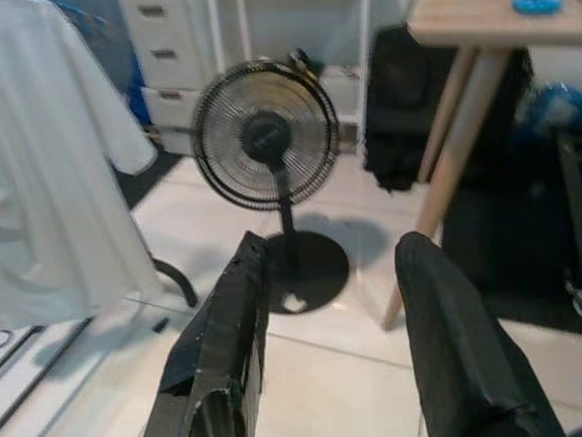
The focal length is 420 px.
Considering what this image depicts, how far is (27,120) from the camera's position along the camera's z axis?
25.45 inches

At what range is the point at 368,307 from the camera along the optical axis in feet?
3.46

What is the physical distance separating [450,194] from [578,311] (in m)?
0.49

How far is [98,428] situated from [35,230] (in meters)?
0.44

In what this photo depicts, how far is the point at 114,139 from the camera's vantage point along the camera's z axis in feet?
2.35

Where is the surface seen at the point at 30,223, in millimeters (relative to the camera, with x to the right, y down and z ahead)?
(-461, 9, 746)

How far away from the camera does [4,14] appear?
574 millimetres

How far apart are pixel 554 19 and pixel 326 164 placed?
45.8 centimetres

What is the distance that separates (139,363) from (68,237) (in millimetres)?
379

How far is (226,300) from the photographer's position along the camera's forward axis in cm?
7.7

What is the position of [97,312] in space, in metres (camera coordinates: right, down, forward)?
(-0.429, 0.209, 0.935)

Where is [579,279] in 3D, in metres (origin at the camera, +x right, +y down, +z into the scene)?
(0.668, 0.142, 0.980)

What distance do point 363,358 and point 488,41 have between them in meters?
0.68

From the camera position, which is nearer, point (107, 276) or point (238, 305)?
point (238, 305)

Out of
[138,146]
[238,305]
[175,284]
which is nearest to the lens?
[238,305]

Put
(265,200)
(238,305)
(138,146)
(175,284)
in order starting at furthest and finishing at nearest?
(175,284)
(265,200)
(138,146)
(238,305)

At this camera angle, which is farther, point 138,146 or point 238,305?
point 138,146

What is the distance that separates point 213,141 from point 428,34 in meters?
0.47

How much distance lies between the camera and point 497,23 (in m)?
0.62

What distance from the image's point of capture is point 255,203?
92.1 centimetres

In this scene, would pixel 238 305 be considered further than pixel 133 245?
No

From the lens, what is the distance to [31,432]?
904 millimetres

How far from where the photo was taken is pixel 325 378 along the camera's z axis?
92.5 cm
